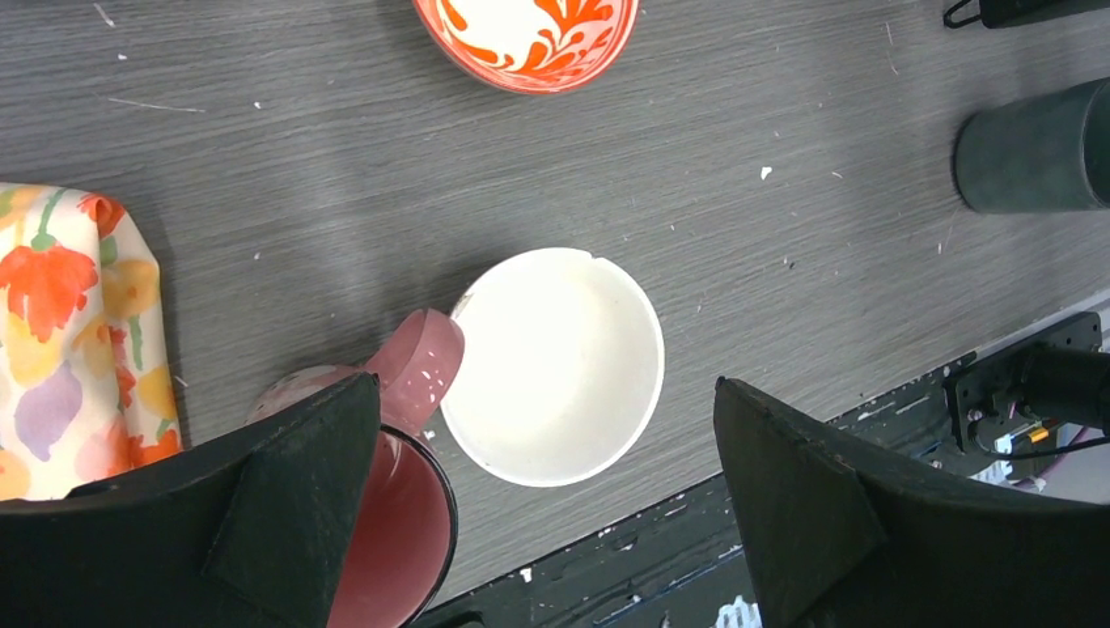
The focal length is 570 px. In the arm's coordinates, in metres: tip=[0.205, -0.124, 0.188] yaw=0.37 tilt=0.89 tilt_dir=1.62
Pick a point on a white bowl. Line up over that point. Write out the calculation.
White bowl: at (553, 395)
Where the gripper would land: (434, 338)
Gap right in the image: about 0.063 m
Gap up in the image: about -0.032 m
Image right, in the arm's axes = (cos(yaw), sin(yaw)) = (cos(0.37), sin(0.37)) = (0.932, 0.362)
Image up, in the arm's axes = (-sin(yaw), cos(yaw)) = (-0.362, 0.932)
Move = gap right * image right + gap up * image up = 0.063 * (0.932, 0.362) + (-0.032) * (-0.362, 0.932) = (0.070, -0.007) m
Target = tip + move = (0.205, -0.124) + (0.070, -0.007) = (0.275, -0.131) m
Length of the move = sqrt(0.070^2 + (-0.007)^2) = 0.070 m
Already lined up (within 0.02 m)? 0.070 >= 0.02, so no
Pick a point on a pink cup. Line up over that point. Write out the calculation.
Pink cup: at (406, 526)
Where the gripper would land: (434, 338)
Gap right in the image: about -0.025 m
Gap up in the image: about -0.068 m
Image right, in the arm's axes = (cos(yaw), sin(yaw)) = (cos(0.37), sin(0.37)) = (0.932, 0.362)
Image up, in the arm's axes = (-sin(yaw), cos(yaw)) = (-0.362, 0.932)
Move = gap right * image right + gap up * image up = -0.025 * (0.932, 0.362) + (-0.068) * (-0.362, 0.932) = (0.001, -0.072) m
Target = tip + move = (0.205, -0.124) + (0.001, -0.072) = (0.206, -0.196) m
Length of the move = sqrt(0.001^2 + (-0.072)^2) = 0.072 m
Already lined up (within 0.02 m)? 0.072 >= 0.02, so no
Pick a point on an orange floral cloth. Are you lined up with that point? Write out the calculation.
Orange floral cloth: at (90, 425)
Where the gripper would land: (434, 338)
Gap right in the image: about -0.144 m
Gap up in the image: about -0.029 m
Image right, in the arm's axes = (cos(yaw), sin(yaw)) = (cos(0.37), sin(0.37)) = (0.932, 0.362)
Image up, in the arm's axes = (-sin(yaw), cos(yaw)) = (-0.362, 0.932)
Move = gap right * image right + gap up * image up = -0.144 * (0.932, 0.362) + (-0.029) * (-0.362, 0.932) = (-0.124, -0.079) m
Target = tip + move = (0.205, -0.124) + (-0.124, -0.079) = (0.081, -0.203) m
Length of the move = sqrt((-0.124)^2 + (-0.079)^2) = 0.147 m
Lined up (within 0.02 m)? 0.147 >= 0.02, so no
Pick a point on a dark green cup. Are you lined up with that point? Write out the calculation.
Dark green cup: at (1030, 162)
Where the gripper would land: (434, 338)
Gap right in the image: about 0.406 m
Gap up in the image: about 0.119 m
Image right, in the arm's axes = (cos(yaw), sin(yaw)) = (cos(0.37), sin(0.37)) = (0.932, 0.362)
Image up, in the arm's axes = (-sin(yaw), cos(yaw)) = (-0.362, 0.932)
Move = gap right * image right + gap up * image up = 0.406 * (0.932, 0.362) + 0.119 * (-0.362, 0.932) = (0.335, 0.258) m
Target = tip + move = (0.205, -0.124) + (0.335, 0.258) = (0.540, 0.134) m
Length of the move = sqrt(0.335^2 + 0.258^2) = 0.423 m
Lined up (within 0.02 m)? 0.423 >= 0.02, so no
